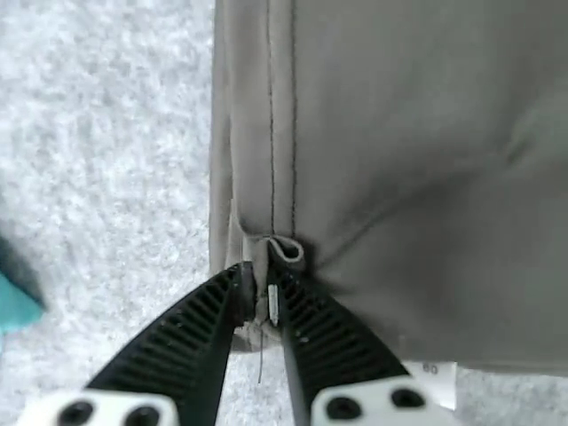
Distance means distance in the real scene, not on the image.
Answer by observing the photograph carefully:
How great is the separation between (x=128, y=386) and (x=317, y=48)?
92 millimetres

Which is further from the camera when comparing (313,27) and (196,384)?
(313,27)

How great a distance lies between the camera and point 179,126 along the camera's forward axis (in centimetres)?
12.1

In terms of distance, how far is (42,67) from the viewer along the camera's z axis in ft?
0.37

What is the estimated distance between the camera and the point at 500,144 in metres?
0.12

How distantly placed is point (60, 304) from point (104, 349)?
2.4 centimetres

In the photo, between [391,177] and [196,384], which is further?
[391,177]

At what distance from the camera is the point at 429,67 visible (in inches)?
4.33

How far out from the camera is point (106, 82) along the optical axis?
4.54 inches

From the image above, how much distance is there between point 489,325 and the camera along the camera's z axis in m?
0.13

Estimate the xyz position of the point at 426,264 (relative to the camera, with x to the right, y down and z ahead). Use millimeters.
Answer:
(48, 18, 127)

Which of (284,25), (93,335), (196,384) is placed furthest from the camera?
(93,335)

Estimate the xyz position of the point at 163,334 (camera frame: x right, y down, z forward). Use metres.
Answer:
(-0.025, 0.029, 0.093)

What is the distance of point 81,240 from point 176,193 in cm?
3.8

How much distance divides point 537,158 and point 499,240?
0.086ft

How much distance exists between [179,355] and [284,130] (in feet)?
0.21

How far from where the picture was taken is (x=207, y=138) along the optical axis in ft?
0.40

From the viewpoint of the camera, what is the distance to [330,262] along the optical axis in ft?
0.42

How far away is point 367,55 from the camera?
0.358 ft

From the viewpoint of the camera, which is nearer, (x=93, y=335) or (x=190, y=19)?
(x=190, y=19)

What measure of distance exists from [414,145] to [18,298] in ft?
0.47

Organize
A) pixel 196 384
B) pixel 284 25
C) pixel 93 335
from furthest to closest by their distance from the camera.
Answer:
pixel 93 335
pixel 284 25
pixel 196 384

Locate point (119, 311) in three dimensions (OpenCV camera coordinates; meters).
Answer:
(-0.057, 0.038, 0.149)
